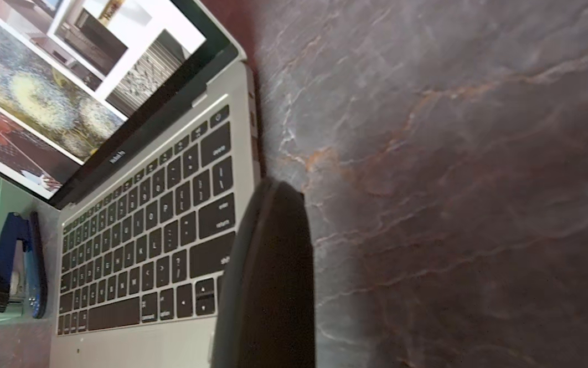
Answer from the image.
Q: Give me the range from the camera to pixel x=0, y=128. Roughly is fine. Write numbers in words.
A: two hundred eighty-five millimetres
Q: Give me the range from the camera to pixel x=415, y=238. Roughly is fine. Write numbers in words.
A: one hundred twenty-eight millimetres
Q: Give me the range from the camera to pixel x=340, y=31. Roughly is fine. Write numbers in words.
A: one hundred seventy millimetres
